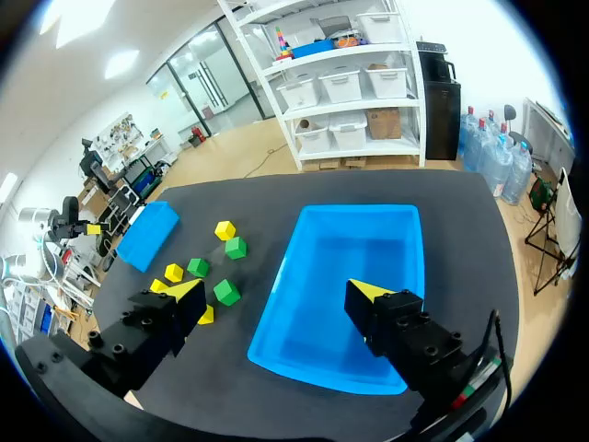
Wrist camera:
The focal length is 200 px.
point x=255, y=282 vs point x=178, y=182 nearer camera = point x=255, y=282
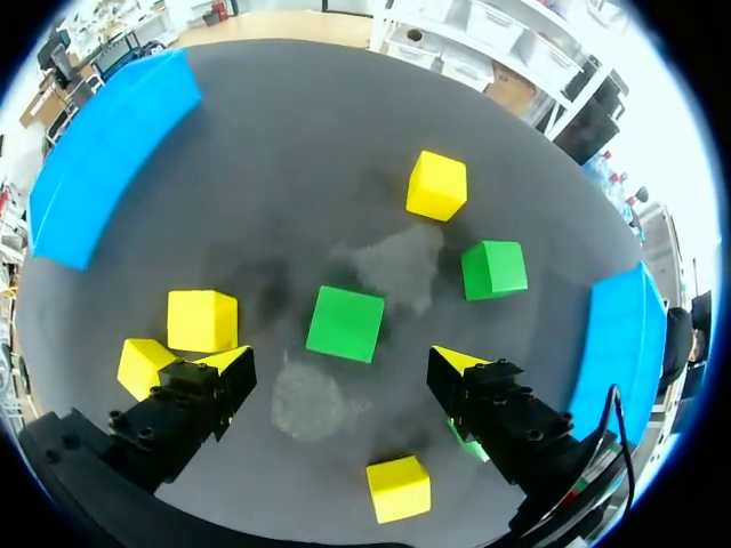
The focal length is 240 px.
point x=464, y=225 vs point x=370, y=399 nearer camera = point x=370, y=399
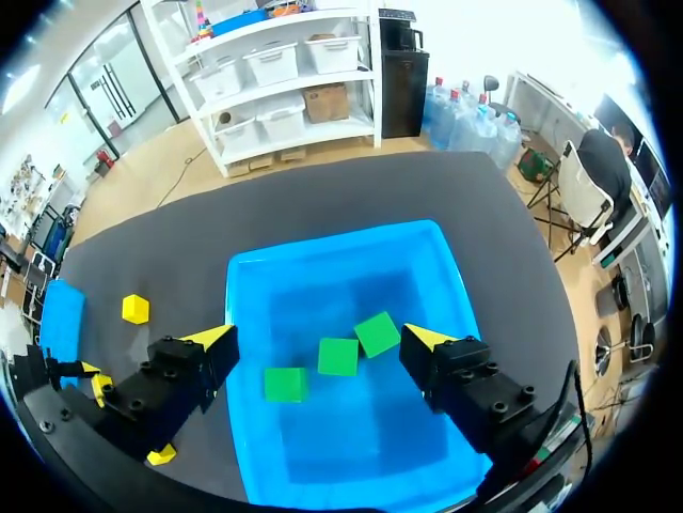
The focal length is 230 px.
point x=286, y=430 vs point x=507, y=259 nearer camera = point x=286, y=430
